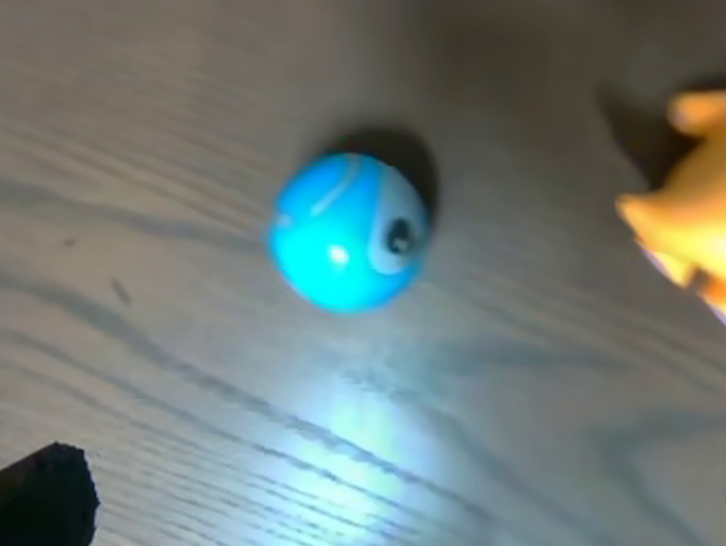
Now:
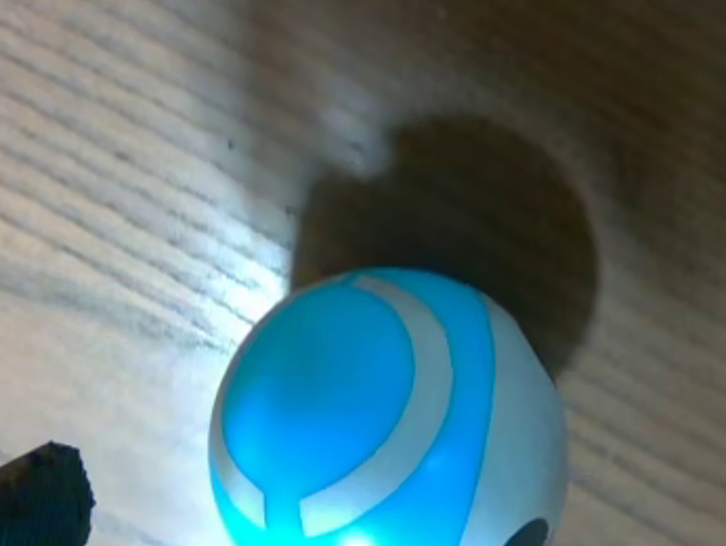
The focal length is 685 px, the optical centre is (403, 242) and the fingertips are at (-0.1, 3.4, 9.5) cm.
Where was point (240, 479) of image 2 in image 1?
[283, 216]
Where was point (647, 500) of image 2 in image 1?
[501, 302]
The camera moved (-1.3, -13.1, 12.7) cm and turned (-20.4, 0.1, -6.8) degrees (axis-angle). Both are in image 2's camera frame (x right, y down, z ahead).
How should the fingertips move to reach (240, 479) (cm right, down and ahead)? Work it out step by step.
In image 1: (283, 216)
Lens distortion: small
Corrected for the turn = (283, 216) rotated by (20.4, -0.1, 6.8) degrees = (291, -58)
Parallax in y = -58 − 479 = -537 px
Pixels from centre = -58 − 242 = -300 px
Depth = (focal length × move down − pixels from centre × move ahead) ÷ parallax = (685 × (-13.1) − (-300) × 12.7) ÷ (-537) = (-8973.5 − (-3810)) ÷ (-537) = -5163.5 ÷ (-537) = 9.6 cm
Right of the camera = (x − centre x) × depth ÷ focal length = (240 − 403) × 9.6 ÷ 685 = -2.3 cm
Down from the camera = (y − centre y) × depth ÷ focal length = (479 − 242) × 9.6 ÷ 685 = 3.3 cm
Offset = (right, down, depth) − fingertips = (-2.3, 3.3, 9.6) − (-0.1, 3.4, 9.5) = (-2.2, -0.1, 0.1) cm
Would closing now pinch that exact spot? maybe
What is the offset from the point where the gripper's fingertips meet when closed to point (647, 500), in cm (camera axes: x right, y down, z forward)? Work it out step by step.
In image 1: (501, 302)
Lens distortion: small
Corrected for the turn = (501, 302) rotated by (20.4, -0.1, 6.8) degrees = (510, 66)
Parallax in y = 66 − 500 = -434 px
Pixels from centre = 66 − 242 = -176 px
Depth = (focal length × move down − pixels from centre × move ahead) ÷ parallax = (685 × (-13.1) − (-176) × 12.7) ÷ (-434) = (-8973.5 − (-2235.2)) ÷ (-434) = -6738.3 ÷ (-434) = 15.5 cm
Right of the camera = (x − centre x) × depth ÷ focal length = (647 − 403) × 15.5 ÷ 685 = 5.5 cm
Down from the camera = (y − centre y) × depth ÷ focal length = (500 − 242) × 15.5 ÷ 685 = 5.8 cm
Offset = (right, down, depth) − fingertips = (5.5, 5.8, 15.5) − (-0.1, 3.4, 9.5) = (5.6, 2.4, 6.0) cm
Would closing now pinch that exact spot? no
